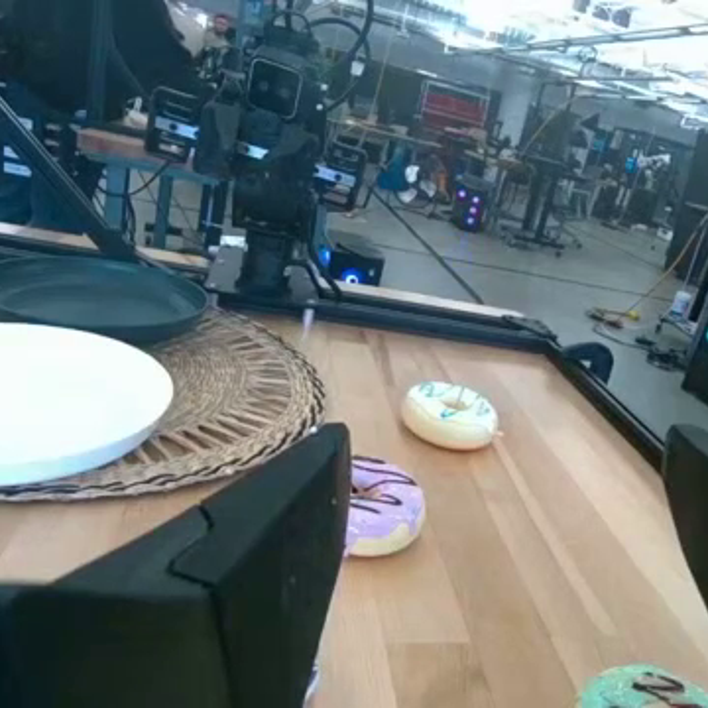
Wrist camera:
Question: Which 3D move takes the black plate at (x=124, y=301) to the white donut at (x=447, y=412), stated as camera left/right, up/down and forward/back distances?
Answer: 31.8 cm right, 10.0 cm down, 9.2 cm back

Question: Is a finger opening of 6 cm wide enough for the white donut at (x=447, y=412)? True or false?
Answer: False

Question: Where the pink donut at (x=386, y=500) is the reference, is the black plate at (x=124, y=301) right or left of it in the photo?
Answer: Left

Question: Relative to the photo, should the pink donut at (x=386, y=500) be pushed down or up so it arrives at the black plate at (x=124, y=301)?
Answer: Up

